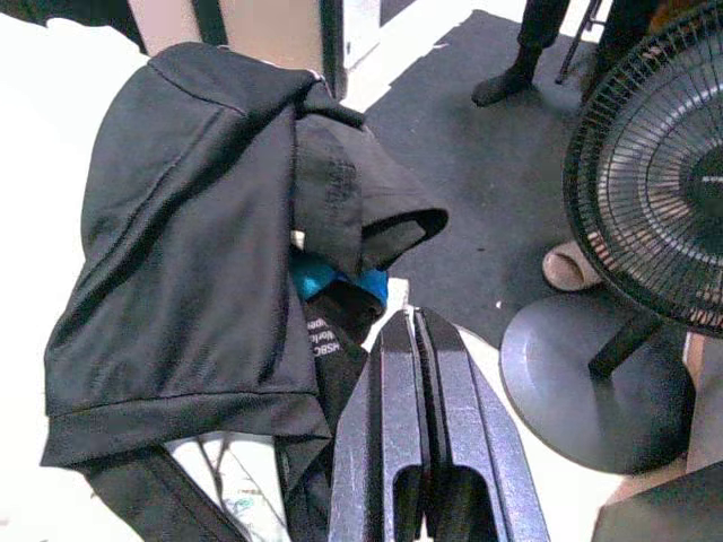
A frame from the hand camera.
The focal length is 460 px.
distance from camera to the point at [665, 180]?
Its depth is about 47.0 cm.
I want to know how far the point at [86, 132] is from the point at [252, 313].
I'd say 12.1 cm.
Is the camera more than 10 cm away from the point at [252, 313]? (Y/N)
Y
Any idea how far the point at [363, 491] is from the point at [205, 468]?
Estimated: 14.3 cm.
